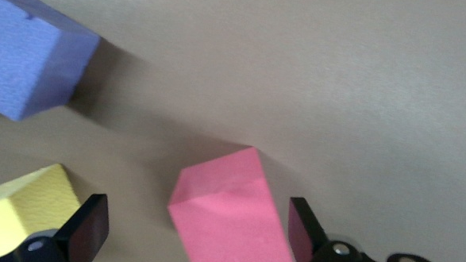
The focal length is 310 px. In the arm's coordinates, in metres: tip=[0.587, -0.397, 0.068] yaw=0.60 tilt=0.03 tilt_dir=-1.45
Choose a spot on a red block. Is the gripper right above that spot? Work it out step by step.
Red block: at (232, 220)
Spot straight below the gripper: (201, 200)
Error right in the image ≈ 0.019 m
Error up in the image ≈ -0.012 m
Image right, in the arm's axes = (cos(yaw), sin(yaw)) = (cos(0.60), sin(0.60)) = (0.825, 0.565)
Image up, in the arm's axes = (-sin(yaw), cos(yaw)) = (-0.565, 0.825)
Move = error right × image right + error up × image up = 0.019 × (0.825, 0.565) + (-0.012) × (-0.565, 0.825) = (0.022, 0.001) m
Target = tip + move = (0.587, -0.397) + (0.022, 0.001) = (0.609, -0.396) m
Distance to move = √(0.022² + 0.001²) = 0.022 m
Lined up (within 0.02 m)? 0.022 ≥ 0.02, so no
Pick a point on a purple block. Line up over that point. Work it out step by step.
Purple block: at (21, 53)
Spot straight below the gripper: (201, 200)
Error right in the image ≈ -0.097 m
Error up in the image ≈ 0.087 m
Image right, in the arm's axes = (cos(yaw), sin(yaw)) = (cos(0.60), sin(0.60)) = (0.825, 0.565)
Image up, in the arm's axes = (-sin(yaw), cos(yaw)) = (-0.565, 0.825)
Move = error right × image right + error up × image up = -0.097 × (0.825, 0.565) + 0.087 × (-0.565, 0.825) = (-0.129, 0.017) m
Target = tip + move = (0.587, -0.397) + (-0.129, 0.017) = (0.458, -0.380) m
Distance to move = √((-0.129)² + 0.017²) = 0.130 m
Lined up to begin with (within 0.02 m)? 0.130 ≥ 0.02, so no
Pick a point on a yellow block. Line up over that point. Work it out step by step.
Yellow block: at (9, 216)
Spot straight below the gripper: (201, 200)
Error right in the image ≈ -0.115 m
Error up in the image ≈ -0.010 m
Image right, in the arm's axes = (cos(yaw), sin(yaw)) = (cos(0.60), sin(0.60)) = (0.825, 0.565)
Image up, in the arm's axes = (-sin(yaw), cos(yaw)) = (-0.565, 0.825)
Move = error right × image right + error up × image up = -0.115 × (0.825, 0.565) + (-0.010) × (-0.565, 0.825) = (-0.089, -0.073) m
Target = tip + move = (0.587, -0.397) + (-0.089, -0.073) = (0.498, -0.470) m
Distance to move = √((-0.089)² + (-0.073)²) = 0.115 m
Lined up to begin with (within 0.02 m)? 0.115 ≥ 0.02, so no
